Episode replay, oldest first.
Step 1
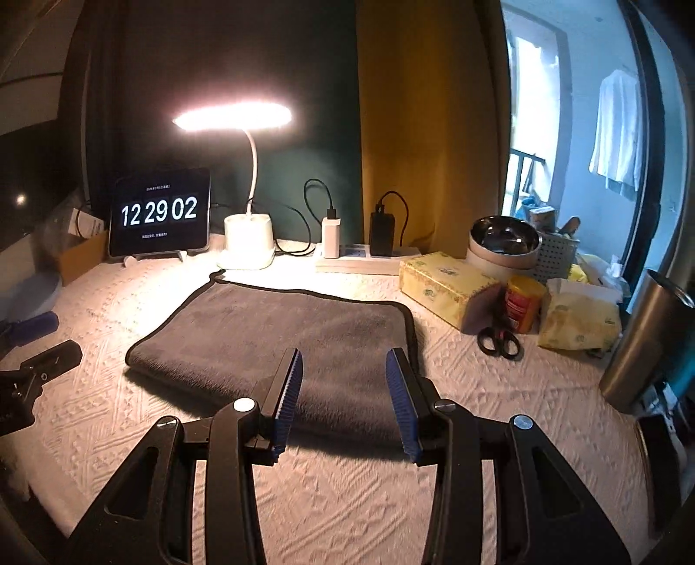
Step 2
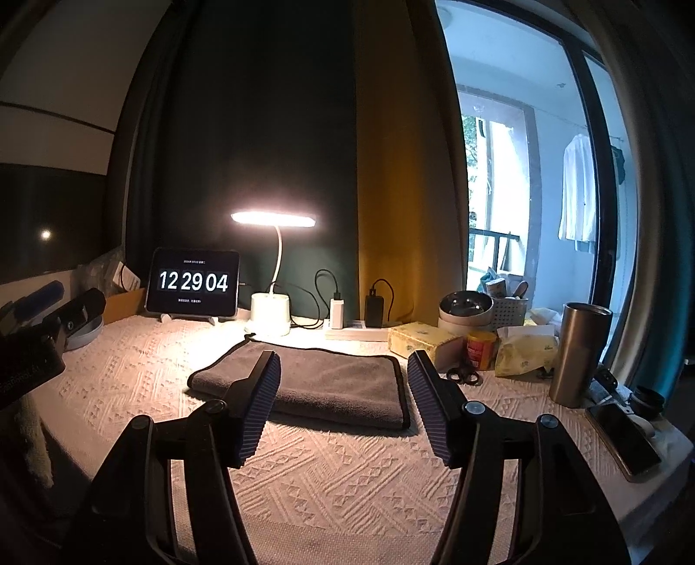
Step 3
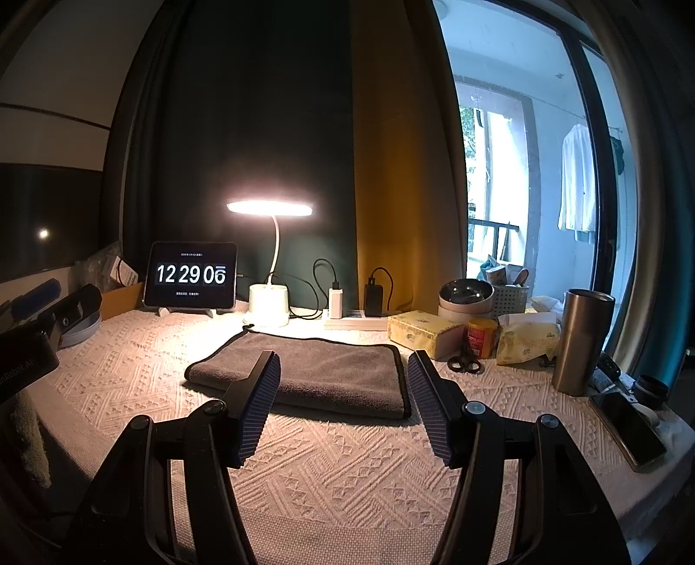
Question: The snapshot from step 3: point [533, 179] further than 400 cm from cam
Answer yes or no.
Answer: No.

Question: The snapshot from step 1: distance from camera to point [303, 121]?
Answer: 40 cm.

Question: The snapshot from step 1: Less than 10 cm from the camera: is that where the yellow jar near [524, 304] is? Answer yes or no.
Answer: No.

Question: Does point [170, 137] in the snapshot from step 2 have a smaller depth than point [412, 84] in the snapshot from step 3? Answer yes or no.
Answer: No.

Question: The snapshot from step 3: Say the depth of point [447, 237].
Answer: 58 cm.

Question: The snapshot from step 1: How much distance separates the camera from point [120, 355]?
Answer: 23 cm.

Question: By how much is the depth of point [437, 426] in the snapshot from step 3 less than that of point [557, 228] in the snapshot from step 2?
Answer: 167 cm.

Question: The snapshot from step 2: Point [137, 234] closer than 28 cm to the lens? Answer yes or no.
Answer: No.

